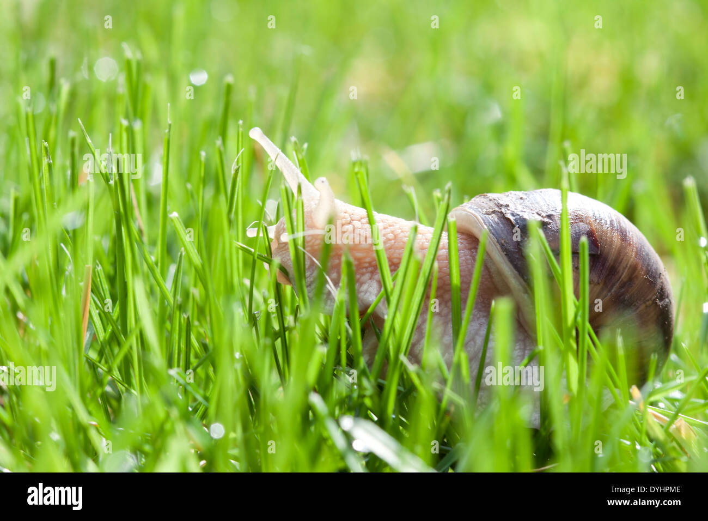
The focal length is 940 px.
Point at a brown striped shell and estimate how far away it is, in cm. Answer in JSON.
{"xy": [608, 264], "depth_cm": 14.0}
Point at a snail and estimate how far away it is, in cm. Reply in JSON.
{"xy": [501, 269], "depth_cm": 14.2}
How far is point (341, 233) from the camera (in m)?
0.144
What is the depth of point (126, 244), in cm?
13.4
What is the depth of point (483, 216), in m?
0.144
